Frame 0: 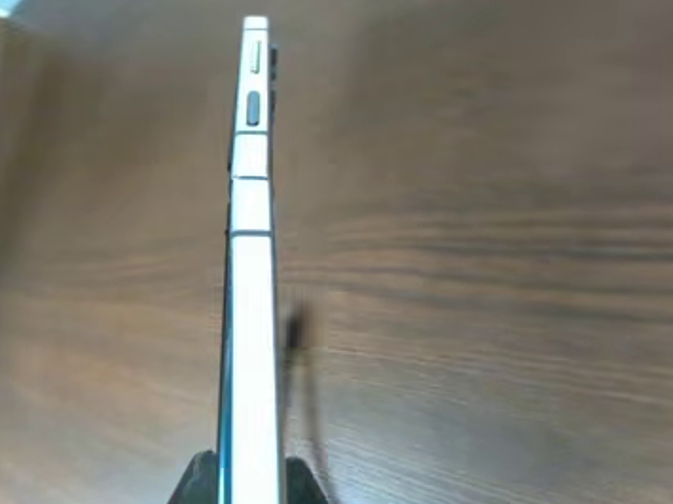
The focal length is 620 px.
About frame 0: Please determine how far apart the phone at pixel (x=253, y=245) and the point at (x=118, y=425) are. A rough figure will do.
~372 millimeters

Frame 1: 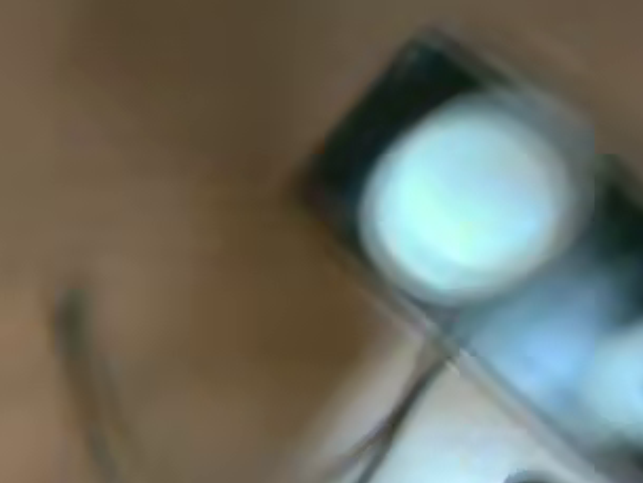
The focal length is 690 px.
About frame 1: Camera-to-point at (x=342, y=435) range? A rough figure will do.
~328 millimeters

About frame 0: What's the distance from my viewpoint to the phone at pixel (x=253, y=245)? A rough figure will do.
~109 millimeters

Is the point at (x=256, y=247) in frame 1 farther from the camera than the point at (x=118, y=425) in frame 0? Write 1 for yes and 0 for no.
0

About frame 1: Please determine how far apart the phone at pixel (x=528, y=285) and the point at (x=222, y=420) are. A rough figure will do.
~149 millimeters

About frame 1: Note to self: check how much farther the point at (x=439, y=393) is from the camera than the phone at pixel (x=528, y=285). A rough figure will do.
~129 millimeters

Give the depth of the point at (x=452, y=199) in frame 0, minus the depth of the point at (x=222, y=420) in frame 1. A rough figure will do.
-43 millimeters

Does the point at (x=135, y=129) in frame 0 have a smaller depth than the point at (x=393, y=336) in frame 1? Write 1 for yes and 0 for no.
0

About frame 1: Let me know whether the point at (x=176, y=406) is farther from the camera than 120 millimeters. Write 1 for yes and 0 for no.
1

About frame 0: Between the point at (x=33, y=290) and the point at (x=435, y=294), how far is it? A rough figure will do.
~498 millimeters

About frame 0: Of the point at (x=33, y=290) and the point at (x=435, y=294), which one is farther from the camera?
the point at (x=33, y=290)

